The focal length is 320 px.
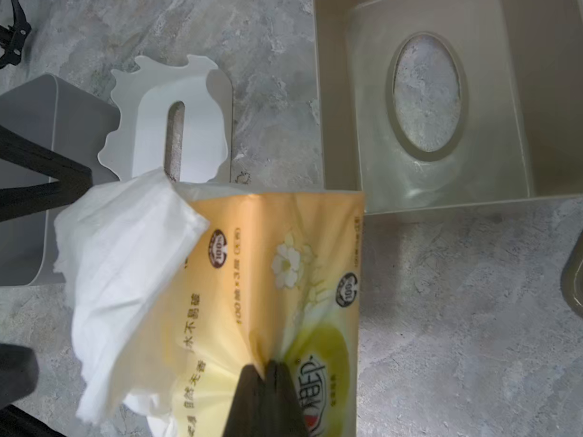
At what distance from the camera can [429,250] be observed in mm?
228

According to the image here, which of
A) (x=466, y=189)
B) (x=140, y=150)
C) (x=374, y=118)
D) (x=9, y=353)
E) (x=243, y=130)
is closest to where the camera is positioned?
(x=9, y=353)

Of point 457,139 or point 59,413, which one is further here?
point 59,413

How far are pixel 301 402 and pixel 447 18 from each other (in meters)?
0.256

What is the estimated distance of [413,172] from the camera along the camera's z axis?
23.4 cm

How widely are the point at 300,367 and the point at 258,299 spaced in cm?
2.6

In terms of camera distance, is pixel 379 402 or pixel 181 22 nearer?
pixel 379 402

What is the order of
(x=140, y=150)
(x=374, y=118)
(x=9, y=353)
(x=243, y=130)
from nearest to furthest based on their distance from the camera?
(x=9, y=353) < (x=374, y=118) < (x=243, y=130) < (x=140, y=150)

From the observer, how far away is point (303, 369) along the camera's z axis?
10.2 cm

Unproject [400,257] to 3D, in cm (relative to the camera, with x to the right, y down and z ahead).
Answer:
(7.4, 2.5, 23.4)

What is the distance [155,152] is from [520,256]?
30.4cm

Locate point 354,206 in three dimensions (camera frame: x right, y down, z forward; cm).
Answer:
(2.1, -0.4, 11.6)

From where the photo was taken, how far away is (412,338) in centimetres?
22.8

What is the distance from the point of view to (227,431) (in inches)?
2.63

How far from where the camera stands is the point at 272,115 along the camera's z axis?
27.4 centimetres

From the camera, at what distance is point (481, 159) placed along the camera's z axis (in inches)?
8.74

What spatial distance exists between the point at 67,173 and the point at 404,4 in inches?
10.15

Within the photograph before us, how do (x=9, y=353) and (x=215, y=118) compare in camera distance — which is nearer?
(x=9, y=353)

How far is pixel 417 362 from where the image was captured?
0.742 ft

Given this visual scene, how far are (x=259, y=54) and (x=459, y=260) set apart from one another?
8.76 inches

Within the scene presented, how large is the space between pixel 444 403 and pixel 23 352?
0.230 m

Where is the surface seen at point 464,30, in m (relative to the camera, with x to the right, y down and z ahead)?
(0.120, -0.124, 0.231)

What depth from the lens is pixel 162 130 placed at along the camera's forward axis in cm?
30.8
